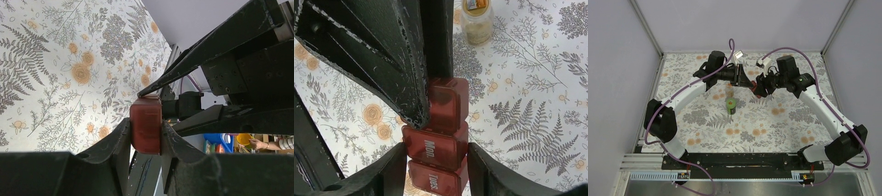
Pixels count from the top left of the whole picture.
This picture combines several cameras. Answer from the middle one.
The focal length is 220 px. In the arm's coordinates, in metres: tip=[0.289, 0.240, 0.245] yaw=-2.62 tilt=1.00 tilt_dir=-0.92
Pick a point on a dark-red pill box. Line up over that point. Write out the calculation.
Dark-red pill box: at (445, 146)
Where the gripper would land: (435, 148)
Gap right in the image: about 0.010 m
Gap up in the image: about 0.001 m
Image right, in the arm's axes = (cos(yaw), sin(yaw)) = (cos(-2.62), sin(-2.62)) = (-0.867, -0.498)
Image up, in the arm's axes = (-sin(yaw), cos(yaw)) = (0.498, -0.867)
Move = gap right * image right + gap up * image up = 0.010 * (-0.867, -0.498) + 0.001 * (0.498, -0.867) = (-0.008, -0.006) m
Target = tip + move = (0.289, 0.240) + (-0.008, -0.006) = (0.281, 0.234) m
Distance to move = sqrt((-0.008)^2 + (-0.006)^2) = 0.010 m
Lined up before the move (within 0.02 m)? 0.010 < 0.02, so yes
